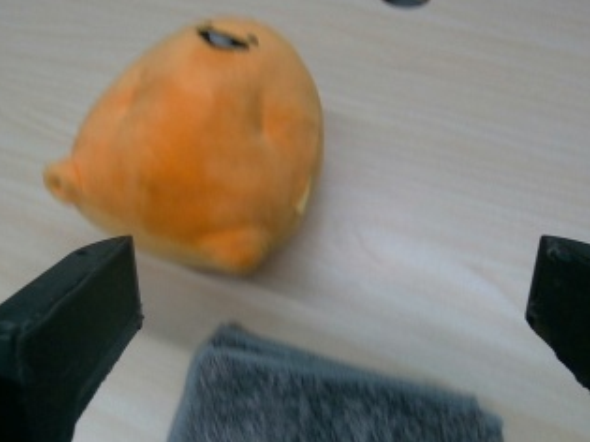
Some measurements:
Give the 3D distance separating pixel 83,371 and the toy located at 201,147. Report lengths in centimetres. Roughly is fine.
About 12 cm apart.
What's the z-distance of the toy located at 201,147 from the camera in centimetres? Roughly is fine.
The camera is 18 cm from the toy located at 201,147.
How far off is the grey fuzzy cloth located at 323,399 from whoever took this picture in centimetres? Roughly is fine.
About 19 cm from the camera.
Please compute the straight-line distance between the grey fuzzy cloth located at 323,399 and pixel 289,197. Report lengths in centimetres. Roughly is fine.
Close to 10 cm.
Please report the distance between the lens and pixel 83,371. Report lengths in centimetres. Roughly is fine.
Around 7 cm.
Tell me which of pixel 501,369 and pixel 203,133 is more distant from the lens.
Pixel 501,369 is the more distant one.
